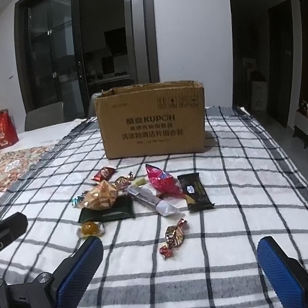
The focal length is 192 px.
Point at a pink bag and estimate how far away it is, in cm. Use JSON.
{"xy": [163, 181], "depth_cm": 30.8}
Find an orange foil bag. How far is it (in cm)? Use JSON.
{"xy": [100, 197], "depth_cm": 26.3}
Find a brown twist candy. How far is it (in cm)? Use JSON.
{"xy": [174, 237], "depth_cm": 23.3}
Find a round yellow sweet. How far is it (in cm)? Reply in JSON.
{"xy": [90, 229], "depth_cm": 25.1}
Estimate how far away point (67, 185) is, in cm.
36.6
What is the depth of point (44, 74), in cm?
142.5
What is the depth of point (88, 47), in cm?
286.8
